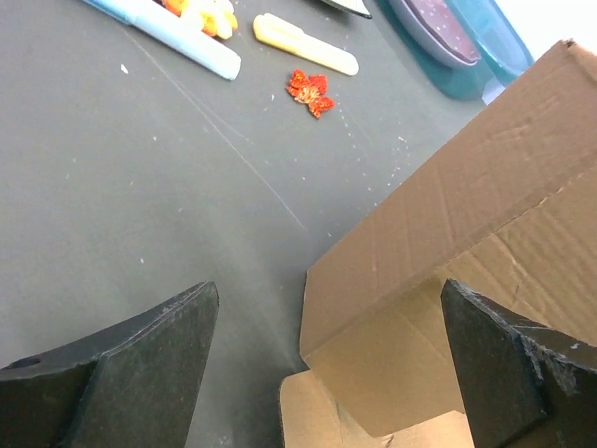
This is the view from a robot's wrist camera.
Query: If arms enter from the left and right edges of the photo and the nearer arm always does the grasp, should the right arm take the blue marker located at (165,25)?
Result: no
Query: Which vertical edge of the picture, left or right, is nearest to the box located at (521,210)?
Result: right
